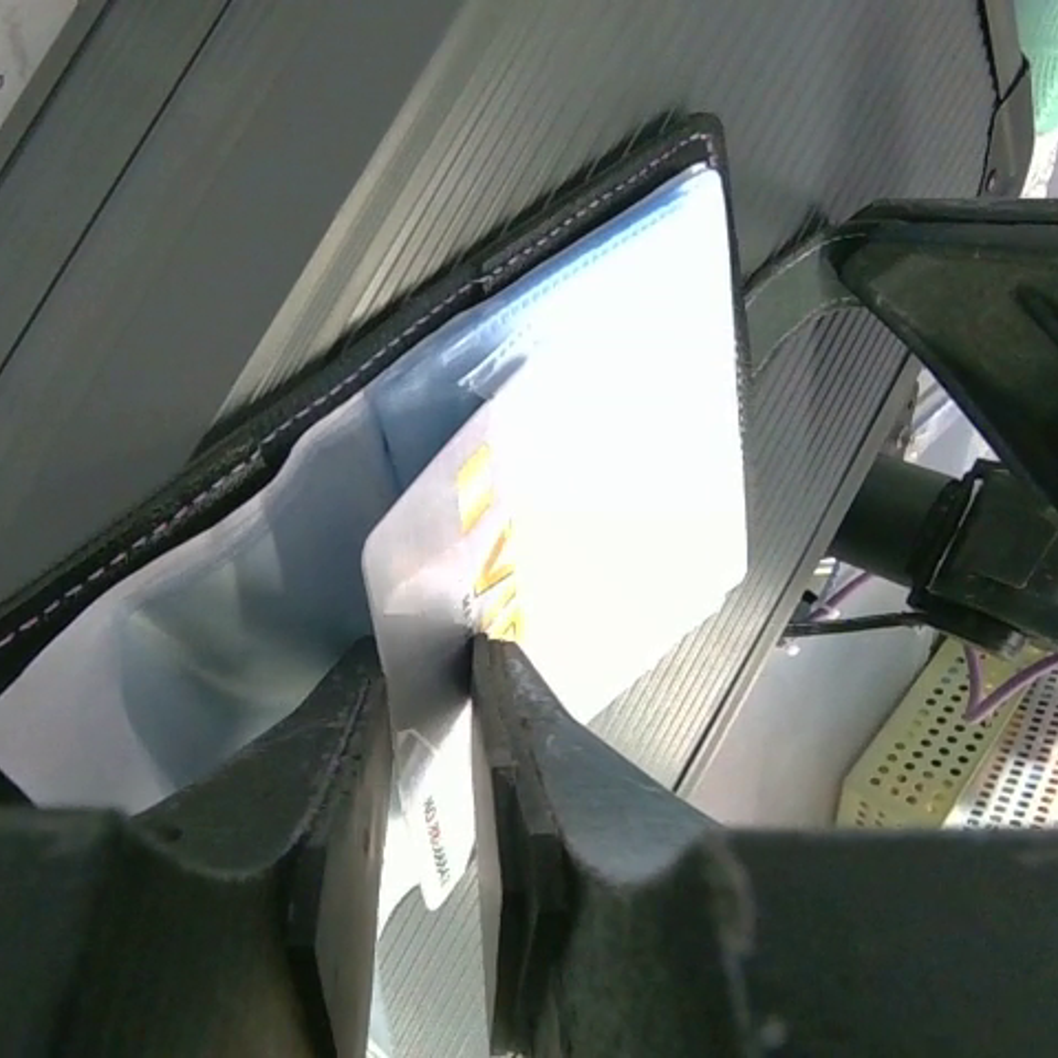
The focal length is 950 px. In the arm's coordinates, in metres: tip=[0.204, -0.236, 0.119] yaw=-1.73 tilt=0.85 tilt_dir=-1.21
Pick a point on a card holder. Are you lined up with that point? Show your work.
Card holder: pixel (150, 638)
Going straight down, the gripper lands at: (101, 458)
Error right in the image: about -0.042 m, after correcting for the viewing angle (in raw pixels, the point is right of the landing spot)
Error up in the image: about 0.020 m, after correcting for the viewing angle (in raw pixels, the point is below the landing spot)
Image right, in the arm's axes = (cos(yaw), sin(yaw)) = (cos(-1.73), sin(-1.73)) = (-0.159, -0.987)
Image up, in the arm's axes = (-sin(yaw), cos(yaw)) = (0.987, -0.159)
Move = error right * image right + error up * image up = -0.042 * (-0.159, -0.987) + 0.020 * (0.987, -0.159) = (0.026, 0.038) m
Goal = tip + move = (0.204, -0.236) + (0.026, 0.038) = (0.230, -0.198) m
Length of the move = sqrt(0.026^2 + 0.038^2) = 0.046 m
Lined up (within 0.02 m)? 0.046 >= 0.02, so no
